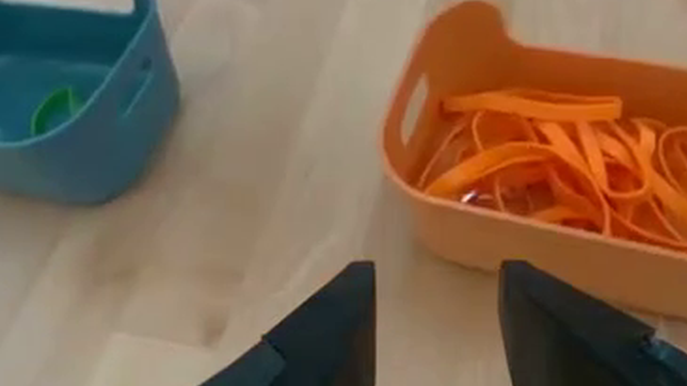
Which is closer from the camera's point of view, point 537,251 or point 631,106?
point 537,251

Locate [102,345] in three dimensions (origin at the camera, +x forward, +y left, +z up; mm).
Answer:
(250, 96, -61)

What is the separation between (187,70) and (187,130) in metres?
0.044

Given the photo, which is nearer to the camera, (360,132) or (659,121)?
(659,121)

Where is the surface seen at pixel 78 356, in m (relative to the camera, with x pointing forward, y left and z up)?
(0.249, 0.105, -0.065)

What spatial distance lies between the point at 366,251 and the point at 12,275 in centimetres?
15.7

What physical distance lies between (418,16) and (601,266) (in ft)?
0.626

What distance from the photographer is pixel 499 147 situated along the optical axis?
22.6 centimetres

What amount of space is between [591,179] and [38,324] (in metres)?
0.228

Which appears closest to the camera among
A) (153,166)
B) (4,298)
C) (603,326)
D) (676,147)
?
(603,326)

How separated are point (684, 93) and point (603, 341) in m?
0.205

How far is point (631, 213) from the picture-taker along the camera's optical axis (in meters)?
0.212

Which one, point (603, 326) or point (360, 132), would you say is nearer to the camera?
point (603, 326)

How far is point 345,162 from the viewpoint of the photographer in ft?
0.929

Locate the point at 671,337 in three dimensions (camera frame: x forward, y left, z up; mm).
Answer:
(213, -119, -53)

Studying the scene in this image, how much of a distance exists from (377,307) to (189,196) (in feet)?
0.345

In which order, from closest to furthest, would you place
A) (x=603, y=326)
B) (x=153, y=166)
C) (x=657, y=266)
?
(x=603, y=326) < (x=657, y=266) < (x=153, y=166)

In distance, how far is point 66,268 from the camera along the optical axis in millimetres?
274

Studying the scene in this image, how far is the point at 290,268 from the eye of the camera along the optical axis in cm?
25.6

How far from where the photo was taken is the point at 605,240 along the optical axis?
17.6 centimetres

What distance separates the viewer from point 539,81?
0.262m

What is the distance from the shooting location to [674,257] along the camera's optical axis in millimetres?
168

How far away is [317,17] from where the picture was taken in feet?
1.129
